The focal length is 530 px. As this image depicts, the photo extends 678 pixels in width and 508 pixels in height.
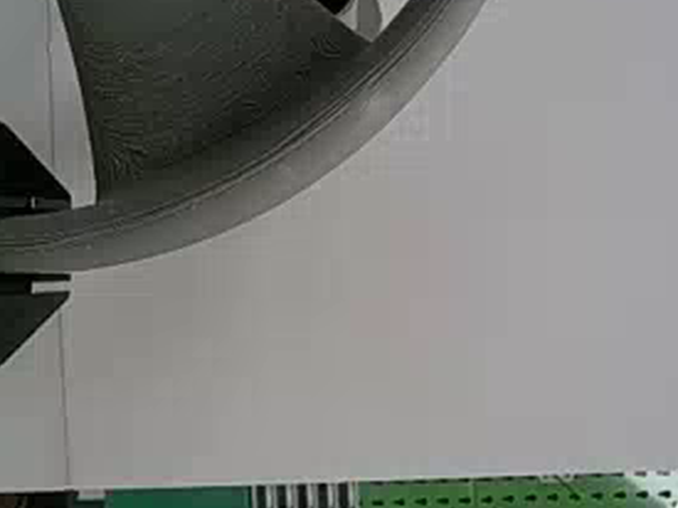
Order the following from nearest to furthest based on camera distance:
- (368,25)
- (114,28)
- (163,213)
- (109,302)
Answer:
(163,213)
(114,28)
(368,25)
(109,302)

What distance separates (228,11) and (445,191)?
259 mm

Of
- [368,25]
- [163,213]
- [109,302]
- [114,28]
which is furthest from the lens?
[109,302]

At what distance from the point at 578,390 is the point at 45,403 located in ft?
1.235

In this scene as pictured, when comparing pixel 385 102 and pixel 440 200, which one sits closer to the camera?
pixel 385 102

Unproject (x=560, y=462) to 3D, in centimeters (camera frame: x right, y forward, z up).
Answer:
(15.1, 38.5, -14.3)

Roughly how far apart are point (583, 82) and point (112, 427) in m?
0.409

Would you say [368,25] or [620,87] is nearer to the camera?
[368,25]

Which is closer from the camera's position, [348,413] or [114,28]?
[114,28]

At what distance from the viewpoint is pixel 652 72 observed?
380mm

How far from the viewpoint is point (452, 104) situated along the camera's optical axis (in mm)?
376

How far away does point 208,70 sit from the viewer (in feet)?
0.457

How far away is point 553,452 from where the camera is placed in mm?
384

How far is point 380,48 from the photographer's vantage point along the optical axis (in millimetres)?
118

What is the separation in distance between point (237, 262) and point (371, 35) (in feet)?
0.568

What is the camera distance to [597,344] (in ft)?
1.257

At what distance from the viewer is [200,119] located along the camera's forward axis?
0.456 ft

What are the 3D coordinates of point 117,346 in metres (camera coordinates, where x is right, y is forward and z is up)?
(-0.160, 0.370, -0.067)

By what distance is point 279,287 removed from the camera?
14.71 inches

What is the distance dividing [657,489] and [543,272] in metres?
1.173

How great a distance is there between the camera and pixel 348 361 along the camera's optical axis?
37.6 cm

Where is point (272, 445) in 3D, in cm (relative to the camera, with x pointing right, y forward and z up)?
(-4.8, 37.4, -13.5)

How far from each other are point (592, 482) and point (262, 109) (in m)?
1.384
